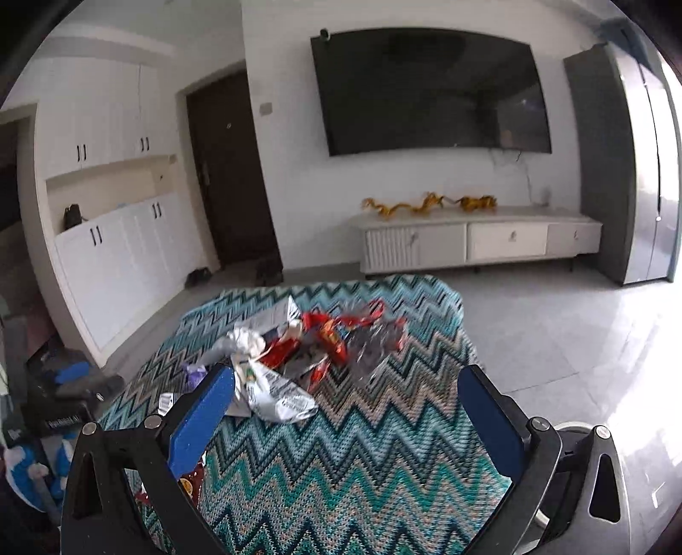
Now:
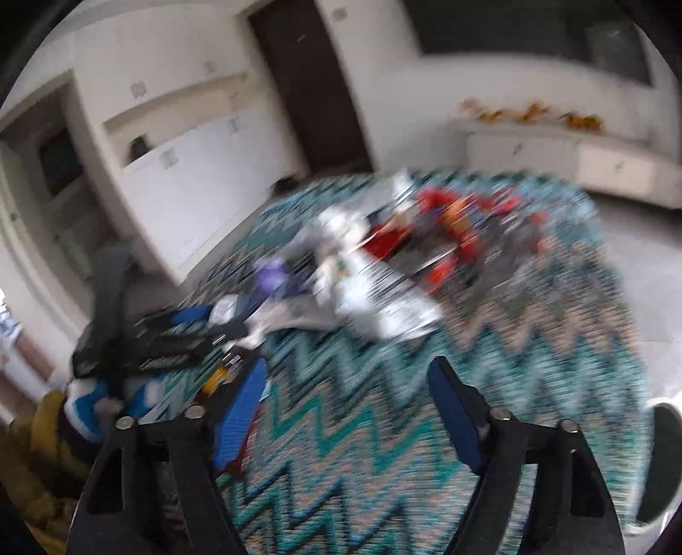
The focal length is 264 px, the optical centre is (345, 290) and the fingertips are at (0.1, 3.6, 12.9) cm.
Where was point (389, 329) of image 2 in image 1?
[284, 414]
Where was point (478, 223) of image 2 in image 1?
[346, 335]
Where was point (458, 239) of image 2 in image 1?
[332, 348]
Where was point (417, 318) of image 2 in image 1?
[303, 406]
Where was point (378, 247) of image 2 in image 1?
[275, 356]
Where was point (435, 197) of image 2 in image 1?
[315, 318]
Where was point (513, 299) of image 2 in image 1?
[376, 385]
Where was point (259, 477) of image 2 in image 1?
[210, 518]
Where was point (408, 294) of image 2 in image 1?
[295, 391]
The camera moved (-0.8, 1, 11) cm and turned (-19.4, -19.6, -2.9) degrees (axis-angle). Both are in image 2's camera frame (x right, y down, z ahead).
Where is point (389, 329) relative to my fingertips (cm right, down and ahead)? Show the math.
Match in image 1: (284, 414)
Lens distortion: too large to triangulate
Depth by eye ≈ 20.6 cm
Right of the camera = (x − centre x) × depth ÷ focal length = (389 − 345) × 20.6 ÷ 264 = 3.4 cm
Down from the camera = (y − centre y) × depth ÷ focal length = (329 − 290) × 20.6 ÷ 264 = 3.0 cm
From the fingertips = (right, down, depth) − fingertips = (3.4, 3.0, 20.6) − (0.1, 3.6, 12.9) = (3.3, -0.6, 7.7) cm
Between the fingers? no
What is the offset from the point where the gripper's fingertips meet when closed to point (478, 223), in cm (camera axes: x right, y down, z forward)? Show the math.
Match in image 1: (346, 335)
Lens distortion: too large to triangulate
Depth by eye ≈ 23.4 cm
Right of the camera ≈ 13.3 cm
Down from the camera ≈ -6.8 cm
From the fingertips = (right, down, depth) − fingertips = (13.3, -6.8, 23.4) − (0.1, 3.6, 12.9) = (13.2, -10.4, 10.5) cm
Between the fingers? no
